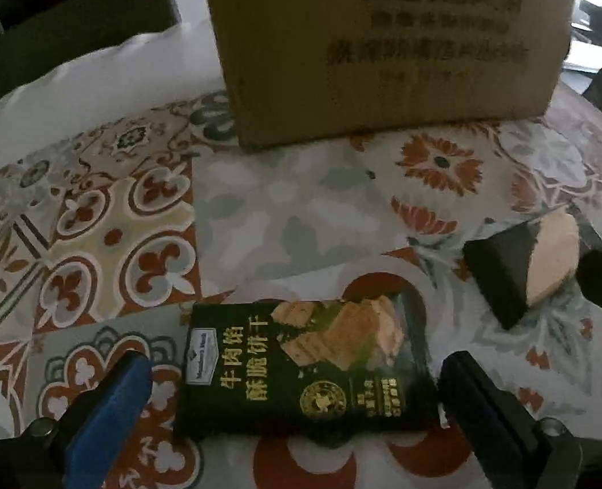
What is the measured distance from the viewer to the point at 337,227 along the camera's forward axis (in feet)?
0.512

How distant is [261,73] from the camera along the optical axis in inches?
6.09

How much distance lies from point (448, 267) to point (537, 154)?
127 mm

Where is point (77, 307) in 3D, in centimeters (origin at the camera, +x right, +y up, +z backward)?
(-10.2, -2.8, -13.6)

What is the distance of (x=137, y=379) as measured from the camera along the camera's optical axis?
0.314ft

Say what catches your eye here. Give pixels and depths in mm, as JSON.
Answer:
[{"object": "green packet", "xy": [304, 369], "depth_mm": 104}]

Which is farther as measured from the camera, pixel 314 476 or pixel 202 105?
pixel 202 105

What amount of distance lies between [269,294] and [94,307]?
8.0 cm

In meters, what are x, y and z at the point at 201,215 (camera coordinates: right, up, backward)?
(-0.048, 0.014, -0.167)

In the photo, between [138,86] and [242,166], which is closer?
[242,166]

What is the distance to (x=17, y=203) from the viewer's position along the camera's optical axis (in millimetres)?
192

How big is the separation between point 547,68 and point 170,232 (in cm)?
25.8

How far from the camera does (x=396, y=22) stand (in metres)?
0.144

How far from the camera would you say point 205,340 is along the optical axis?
112mm

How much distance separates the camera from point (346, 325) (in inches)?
4.45

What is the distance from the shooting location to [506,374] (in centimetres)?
10.7

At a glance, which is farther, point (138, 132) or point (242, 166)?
point (138, 132)

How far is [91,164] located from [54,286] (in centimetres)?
10.2
